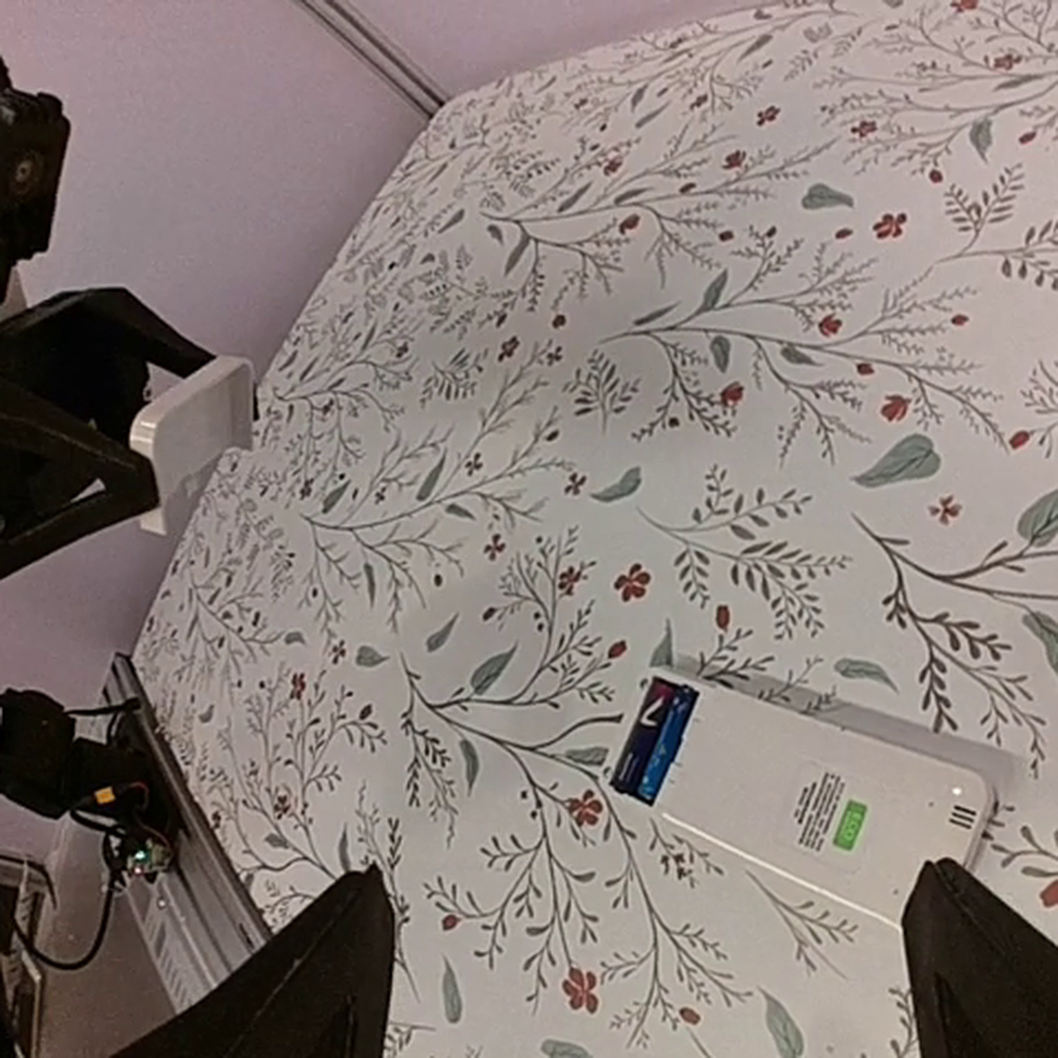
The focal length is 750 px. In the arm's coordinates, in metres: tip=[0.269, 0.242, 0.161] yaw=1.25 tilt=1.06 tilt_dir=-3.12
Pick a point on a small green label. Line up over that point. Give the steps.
Small green label: at (851, 823)
Where the gripper would land: (887, 906)
Offset right in the image ≈ -0.008 m
Offset up in the image ≈ 0.027 m
Image right, in the arm's axes = (cos(yaw), sin(yaw)) = (cos(1.25), sin(1.25)) = (0.315, 0.949)
Image up, in the arm's axes = (-sin(yaw), cos(yaw)) = (-0.949, 0.315)
Move = offset right * image right + offset up * image up = -0.008 * (0.315, 0.949) + 0.027 * (-0.949, 0.315) = (-0.028, 0.001) m
Goal = tip + move = (0.269, 0.242) + (-0.028, 0.001) = (0.241, 0.243) m
Distance to move = sqrt((-0.028)^2 + 0.001^2) = 0.028 m
Already lined up (within 0.02 m)? 0.028 >= 0.02, so no
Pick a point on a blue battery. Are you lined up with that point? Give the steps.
Blue battery: at (651, 732)
Where the gripper would land: (887, 906)
Offset right in the image ≈ -0.080 m
Offset up in the image ≈ 0.069 m
Image right, in the arm's axes = (cos(yaw), sin(yaw)) = (cos(1.25), sin(1.25)) = (0.315, 0.949)
Image up, in the arm's axes = (-sin(yaw), cos(yaw)) = (-0.949, 0.315)
Move = offset right * image right + offset up * image up = -0.080 * (0.315, 0.949) + 0.069 * (-0.949, 0.315) = (-0.091, -0.054) m
Goal = tip + move = (0.269, 0.242) + (-0.091, -0.054) = (0.178, 0.188) m
Distance to move = sqrt((-0.091)^2 + (-0.054)^2) = 0.106 m
Lined up (within 0.02 m)? 0.106 >= 0.02, so no
